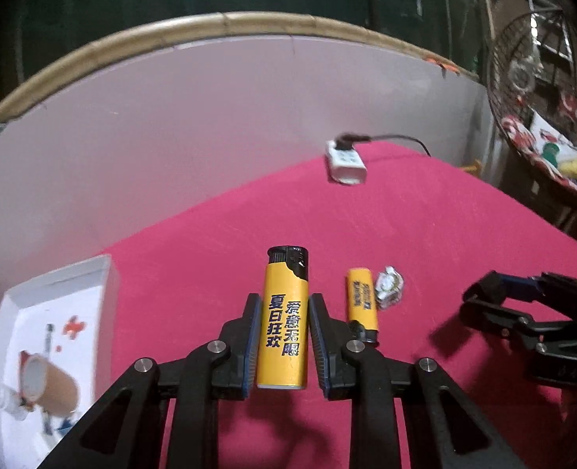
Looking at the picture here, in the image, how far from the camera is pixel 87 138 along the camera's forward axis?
21.4cm

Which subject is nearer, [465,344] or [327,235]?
[465,344]

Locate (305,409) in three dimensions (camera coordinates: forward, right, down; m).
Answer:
(0.139, 0.013, 0.123)

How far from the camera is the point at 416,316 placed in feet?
0.617

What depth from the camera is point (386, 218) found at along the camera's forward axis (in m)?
0.298

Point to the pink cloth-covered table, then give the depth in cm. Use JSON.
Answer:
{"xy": [424, 230], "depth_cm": 27.3}

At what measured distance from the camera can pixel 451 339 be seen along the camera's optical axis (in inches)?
6.43

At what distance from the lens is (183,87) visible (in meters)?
0.264

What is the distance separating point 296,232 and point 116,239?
10.70 inches

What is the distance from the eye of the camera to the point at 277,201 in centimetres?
34.6

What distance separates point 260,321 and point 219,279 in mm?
149

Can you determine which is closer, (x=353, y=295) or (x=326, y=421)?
(x=326, y=421)

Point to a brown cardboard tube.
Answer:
(53, 388)

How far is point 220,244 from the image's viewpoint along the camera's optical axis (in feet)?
0.930

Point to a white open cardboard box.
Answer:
[102, 285]

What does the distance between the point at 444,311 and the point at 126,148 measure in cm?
41.5

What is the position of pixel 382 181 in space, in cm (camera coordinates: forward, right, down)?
(37.1, 15.4, -8.8)

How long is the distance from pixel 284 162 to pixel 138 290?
1.038 ft

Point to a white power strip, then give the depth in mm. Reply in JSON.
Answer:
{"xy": [346, 164], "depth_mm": 363}

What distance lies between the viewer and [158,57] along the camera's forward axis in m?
0.220

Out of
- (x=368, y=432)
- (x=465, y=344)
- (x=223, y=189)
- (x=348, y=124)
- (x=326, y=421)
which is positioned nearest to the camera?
(x=368, y=432)
